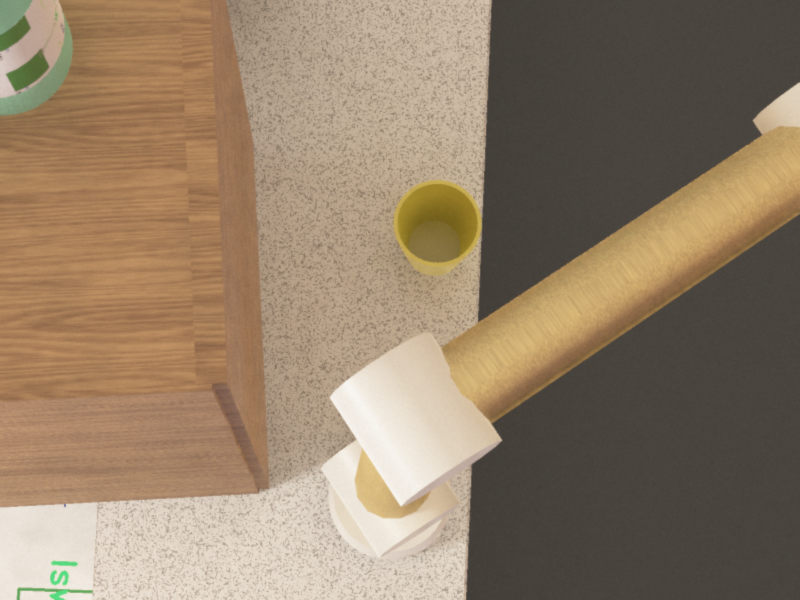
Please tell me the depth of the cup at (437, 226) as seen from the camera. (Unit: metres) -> 2.07
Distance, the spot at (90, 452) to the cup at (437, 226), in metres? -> 0.48
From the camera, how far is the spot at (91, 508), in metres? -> 2.03
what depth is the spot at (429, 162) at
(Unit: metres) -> 2.08
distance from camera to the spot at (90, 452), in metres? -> 1.68
